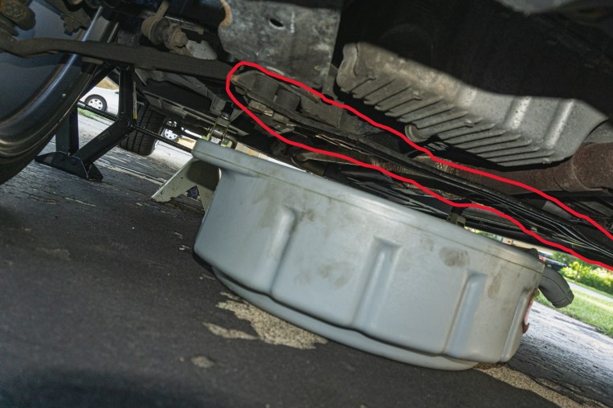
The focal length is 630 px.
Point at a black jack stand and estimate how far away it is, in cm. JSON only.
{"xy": [100, 142], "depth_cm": 151.8}
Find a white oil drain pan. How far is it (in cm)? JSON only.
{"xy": [362, 266], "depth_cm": 77.2}
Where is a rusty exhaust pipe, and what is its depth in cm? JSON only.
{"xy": [600, 171], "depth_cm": 82.9}
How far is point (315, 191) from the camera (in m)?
0.788
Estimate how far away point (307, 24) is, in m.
0.713
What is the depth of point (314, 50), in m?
0.742
